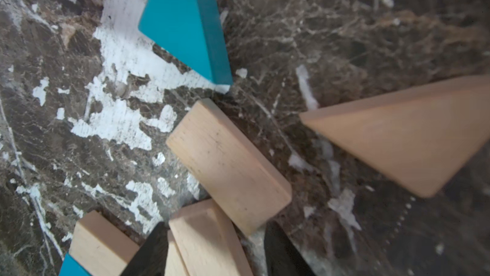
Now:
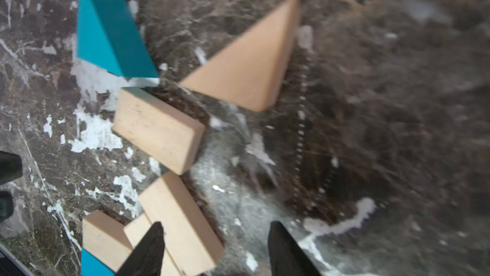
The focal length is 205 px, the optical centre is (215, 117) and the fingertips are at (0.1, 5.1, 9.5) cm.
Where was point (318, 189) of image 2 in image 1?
[406, 270]
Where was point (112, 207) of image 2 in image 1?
[117, 213]
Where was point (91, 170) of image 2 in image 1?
[95, 163]
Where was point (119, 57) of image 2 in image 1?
[210, 54]
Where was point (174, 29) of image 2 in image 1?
[272, 31]
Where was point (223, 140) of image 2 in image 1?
[299, 184]
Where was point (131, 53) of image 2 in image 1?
[217, 48]
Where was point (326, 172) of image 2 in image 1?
[424, 256]
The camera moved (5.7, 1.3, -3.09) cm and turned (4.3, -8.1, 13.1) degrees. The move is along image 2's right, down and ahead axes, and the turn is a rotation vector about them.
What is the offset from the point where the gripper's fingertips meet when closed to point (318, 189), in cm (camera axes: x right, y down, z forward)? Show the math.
Same point in image 1: (406, 270)
Lens distortion: small
With the camera's turn undone = (406, 270) rotated by (-4.3, 8.1, -13.1) degrees = (526, 263)
Disparity in x = 526 - 318 = 208 px
Pixels from centre = 526 - 215 = 311 px
Depth = (focal length × move right - pixels from centre × move ahead) / disparity = (205 × 5.7 - 311 × (-3.09)) / 208 = (1168.5 - (-960.99)) / 208 = 2129.49 / 208 = 10.2 cm
Right of the camera ≈ 5.1 cm
Down from the camera ≈ 3.3 cm
Offset = (right, down, depth) - fingertips = (5.1, 3.3, 10.2) - (0.1, 5.1, 9.5) = (5.0, -1.8, 0.7) cm
Between the fingers? no
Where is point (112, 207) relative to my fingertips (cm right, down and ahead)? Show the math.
Same point in image 1: (117, 213)
Lens distortion: small
With the camera's turn undone = (117, 213) rotated by (-4.3, 8.1, -13.1) degrees = (172, 244)
Disparity in x = 172 - 112 = 60 px
Pixels from centre = 172 - 215 = -43 px
Depth = (focal length × move right - pixels from centre × move ahead) / disparity = (205 × 5.7 - (-43) × (-3.09)) / 60 = (1168.5 - 132.87) / 60 = 1035.63 / 60 = 17.3 cm
Right of the camera ≈ -8.7 cm
Down from the camera ≈ 7.1 cm
Offset = (right, down, depth) - fingertips = (-8.7, 7.1, 17.3) - (0.1, 5.1, 9.5) = (-8.8, 2.0, 7.8) cm
Between the fingers? no
